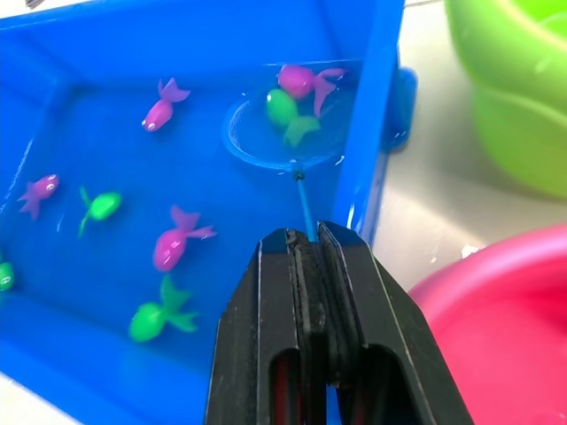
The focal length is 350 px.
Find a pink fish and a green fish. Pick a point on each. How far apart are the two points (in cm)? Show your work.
Pink fish: at (303, 79), depth ≈ 19.2 cm
Green fish: at (285, 110), depth ≈ 19.1 cm
Difference in the image plane ≈ 2.0 cm
Depth difference = 19.2 - 19.1 = 0.1 cm
Straight-line distance = sqrt(difference in the image plane^2 + depth difference^2) = sqrt(2.0^2 + 0.1^2) = 2.0 cm
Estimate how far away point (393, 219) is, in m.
0.180
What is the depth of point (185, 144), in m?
0.224
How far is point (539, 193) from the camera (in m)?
0.157
